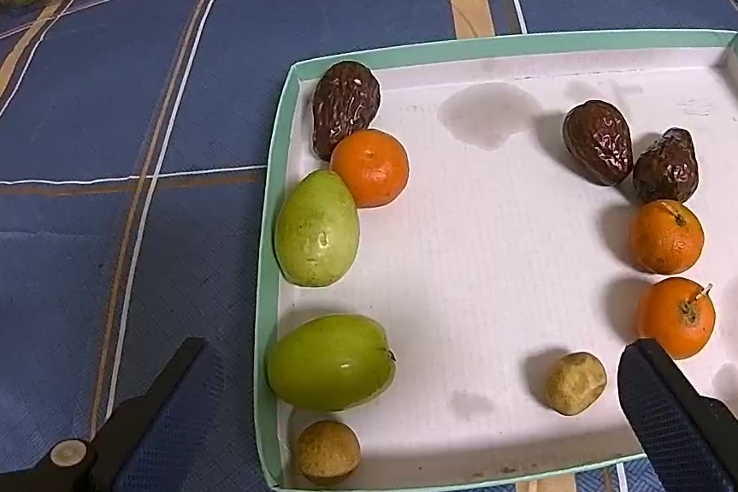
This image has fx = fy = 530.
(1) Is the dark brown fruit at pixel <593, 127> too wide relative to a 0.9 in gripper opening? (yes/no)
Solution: yes
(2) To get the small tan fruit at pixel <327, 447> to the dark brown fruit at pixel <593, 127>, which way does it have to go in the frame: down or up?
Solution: up
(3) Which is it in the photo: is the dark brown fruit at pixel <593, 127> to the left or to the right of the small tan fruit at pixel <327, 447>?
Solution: right
